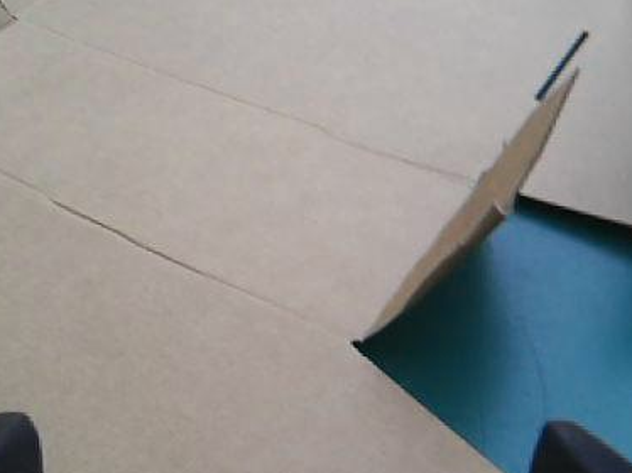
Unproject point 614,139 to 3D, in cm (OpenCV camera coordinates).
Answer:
(12.8, -4.2, 36.9)

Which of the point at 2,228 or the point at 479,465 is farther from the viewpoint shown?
the point at 2,228

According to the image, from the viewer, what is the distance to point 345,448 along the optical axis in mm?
272

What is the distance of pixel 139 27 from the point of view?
44.8cm

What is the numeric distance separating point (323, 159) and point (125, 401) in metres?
0.141

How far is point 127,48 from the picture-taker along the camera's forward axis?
0.435 metres

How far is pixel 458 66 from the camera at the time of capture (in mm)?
410

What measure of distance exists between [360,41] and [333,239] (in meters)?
0.136

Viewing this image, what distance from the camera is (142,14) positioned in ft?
1.497

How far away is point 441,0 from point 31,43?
0.219 meters

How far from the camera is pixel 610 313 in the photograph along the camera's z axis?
1.009 feet

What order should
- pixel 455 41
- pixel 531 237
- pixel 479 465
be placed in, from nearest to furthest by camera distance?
pixel 479 465 < pixel 531 237 < pixel 455 41

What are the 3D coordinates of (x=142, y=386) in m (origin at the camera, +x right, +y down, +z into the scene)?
(-0.061, 0.053, 0.292)

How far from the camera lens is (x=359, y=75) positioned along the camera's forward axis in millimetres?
410

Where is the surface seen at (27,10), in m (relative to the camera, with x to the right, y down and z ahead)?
(-0.161, -0.126, 0.464)

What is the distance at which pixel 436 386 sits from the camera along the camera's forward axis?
289mm

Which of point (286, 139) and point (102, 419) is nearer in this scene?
point (102, 419)

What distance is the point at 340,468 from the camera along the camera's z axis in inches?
10.54

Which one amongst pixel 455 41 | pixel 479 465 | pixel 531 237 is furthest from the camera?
pixel 455 41

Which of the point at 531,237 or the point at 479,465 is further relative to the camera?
the point at 531,237

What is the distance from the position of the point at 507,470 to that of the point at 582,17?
258 millimetres

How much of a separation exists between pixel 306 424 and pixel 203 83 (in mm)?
199
